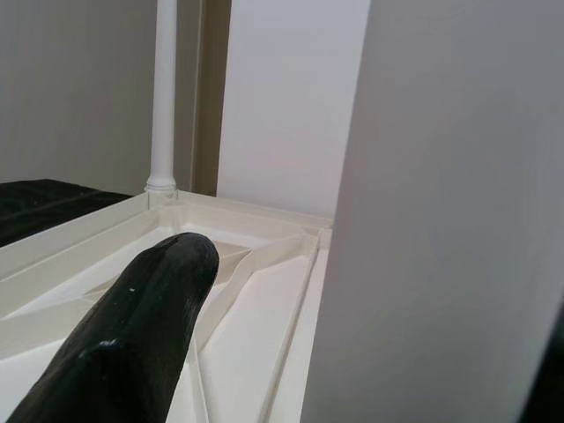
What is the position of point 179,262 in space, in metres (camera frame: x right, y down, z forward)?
(-0.022, 0.012, 0.077)

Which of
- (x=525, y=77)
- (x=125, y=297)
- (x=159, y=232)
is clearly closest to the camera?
(x=525, y=77)

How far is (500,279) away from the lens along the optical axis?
4.6 cm

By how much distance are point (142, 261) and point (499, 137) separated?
6.6 cm

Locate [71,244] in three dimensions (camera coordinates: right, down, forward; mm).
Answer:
(-211, 37, 356)

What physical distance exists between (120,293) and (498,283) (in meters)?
0.06

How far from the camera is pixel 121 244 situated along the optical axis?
41.0cm

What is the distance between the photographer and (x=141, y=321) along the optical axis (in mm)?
62

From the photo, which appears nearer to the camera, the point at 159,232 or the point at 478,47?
the point at 478,47

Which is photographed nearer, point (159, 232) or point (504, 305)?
point (504, 305)

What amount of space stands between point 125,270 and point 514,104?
71 mm

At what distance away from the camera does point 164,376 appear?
0.07 metres

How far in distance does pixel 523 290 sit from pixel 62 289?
0.35 metres

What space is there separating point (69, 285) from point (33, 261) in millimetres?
38

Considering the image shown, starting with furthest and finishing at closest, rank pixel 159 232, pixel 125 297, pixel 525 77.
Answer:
pixel 159 232
pixel 125 297
pixel 525 77

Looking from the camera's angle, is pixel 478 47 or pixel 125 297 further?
pixel 125 297

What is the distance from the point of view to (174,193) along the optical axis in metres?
0.54

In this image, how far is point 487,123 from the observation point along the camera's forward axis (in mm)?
42

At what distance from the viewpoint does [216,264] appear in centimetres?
9.8

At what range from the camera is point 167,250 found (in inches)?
3.09

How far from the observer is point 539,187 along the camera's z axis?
0.04 m

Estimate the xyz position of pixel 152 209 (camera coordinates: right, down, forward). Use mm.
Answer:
(-185, 3, 507)

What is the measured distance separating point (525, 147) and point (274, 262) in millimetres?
385
